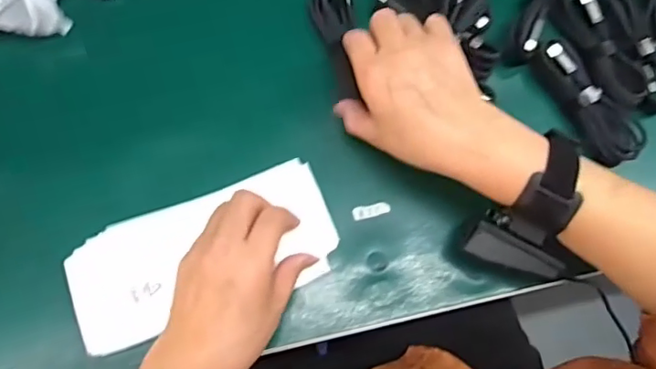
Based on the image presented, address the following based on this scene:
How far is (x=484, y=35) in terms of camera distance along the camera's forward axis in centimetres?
46.2

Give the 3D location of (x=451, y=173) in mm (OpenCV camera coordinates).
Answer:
(84, -8, 383)

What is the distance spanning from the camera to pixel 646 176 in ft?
3.371

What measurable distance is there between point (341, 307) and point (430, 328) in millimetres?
170

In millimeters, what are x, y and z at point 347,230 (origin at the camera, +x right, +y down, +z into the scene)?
(15, 36, 433)

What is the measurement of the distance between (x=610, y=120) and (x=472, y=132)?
0.148 metres

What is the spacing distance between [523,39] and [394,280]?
0.220 meters

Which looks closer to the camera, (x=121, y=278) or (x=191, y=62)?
(x=121, y=278)

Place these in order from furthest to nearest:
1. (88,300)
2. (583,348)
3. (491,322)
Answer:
(583,348), (491,322), (88,300)

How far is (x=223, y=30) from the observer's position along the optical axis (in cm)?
59.5

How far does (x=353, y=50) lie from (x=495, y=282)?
207 millimetres

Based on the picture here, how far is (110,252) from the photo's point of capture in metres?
0.418

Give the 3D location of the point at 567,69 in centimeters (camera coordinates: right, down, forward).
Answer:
(19.1, -9.1, 44.7)

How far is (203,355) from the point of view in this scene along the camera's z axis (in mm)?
347

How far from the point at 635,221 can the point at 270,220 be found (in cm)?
23.5

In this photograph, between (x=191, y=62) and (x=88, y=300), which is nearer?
(x=88, y=300)

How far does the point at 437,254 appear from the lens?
1.435ft

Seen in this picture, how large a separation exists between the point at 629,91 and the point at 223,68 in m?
0.388

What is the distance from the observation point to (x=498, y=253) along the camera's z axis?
0.389 m

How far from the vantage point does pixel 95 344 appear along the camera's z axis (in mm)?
394

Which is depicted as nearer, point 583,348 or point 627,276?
point 627,276

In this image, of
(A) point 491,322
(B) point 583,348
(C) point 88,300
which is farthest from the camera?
(B) point 583,348

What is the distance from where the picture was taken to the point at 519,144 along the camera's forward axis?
0.369 metres
